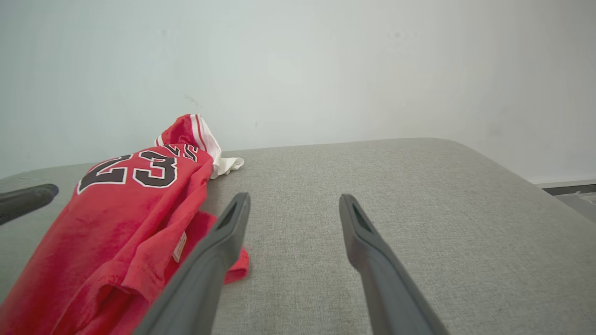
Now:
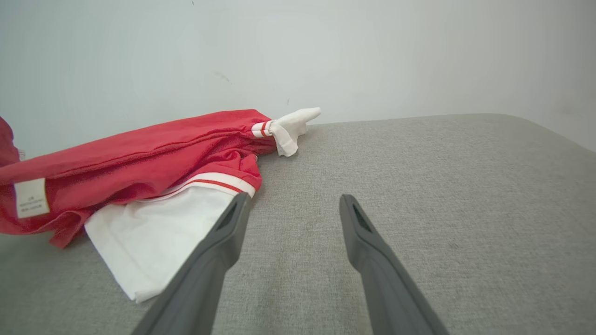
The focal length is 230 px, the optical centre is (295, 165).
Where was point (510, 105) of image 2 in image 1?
[450, 129]
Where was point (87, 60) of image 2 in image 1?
[53, 80]
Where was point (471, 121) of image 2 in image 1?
[410, 145]
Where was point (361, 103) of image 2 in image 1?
[322, 126]
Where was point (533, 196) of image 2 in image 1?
[446, 208]
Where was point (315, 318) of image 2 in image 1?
[259, 315]
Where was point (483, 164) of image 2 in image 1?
[411, 182]
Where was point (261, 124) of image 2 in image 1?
moved
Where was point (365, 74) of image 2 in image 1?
[324, 101]
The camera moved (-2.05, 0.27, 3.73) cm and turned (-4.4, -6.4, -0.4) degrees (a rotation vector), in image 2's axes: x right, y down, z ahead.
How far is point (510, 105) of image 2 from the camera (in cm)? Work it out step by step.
Match in image 1: (450, 129)
Lens distortion: too large to triangulate
Depth by eye ≈ 55.4 cm
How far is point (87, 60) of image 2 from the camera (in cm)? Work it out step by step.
Match in image 1: (53, 80)
Lens distortion: too large to triangulate
Depth by eye ≈ 57.3 cm
